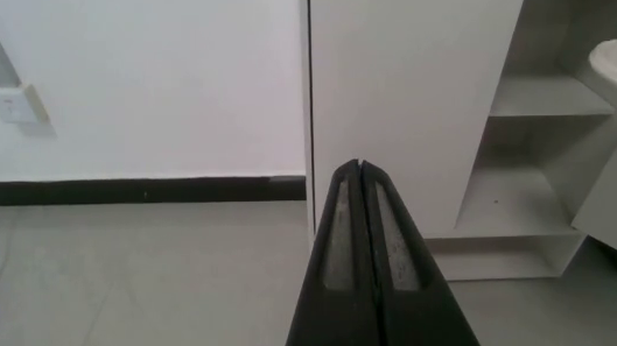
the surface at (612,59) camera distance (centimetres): 30.8
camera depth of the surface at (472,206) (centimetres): 60.9
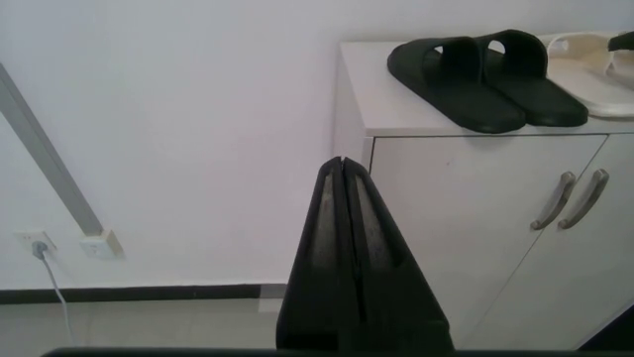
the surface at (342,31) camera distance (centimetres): 45.6
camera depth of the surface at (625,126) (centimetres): 29.0
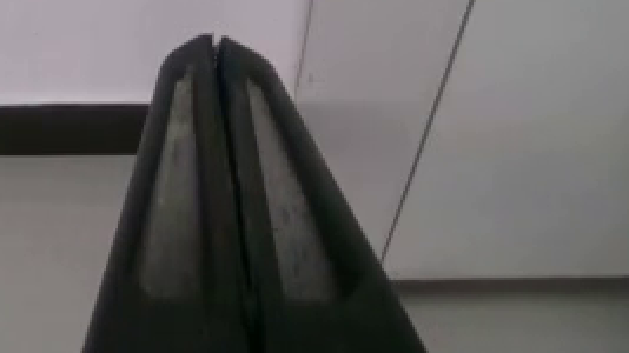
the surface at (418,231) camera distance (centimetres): 50.7
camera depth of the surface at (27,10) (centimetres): 57.1
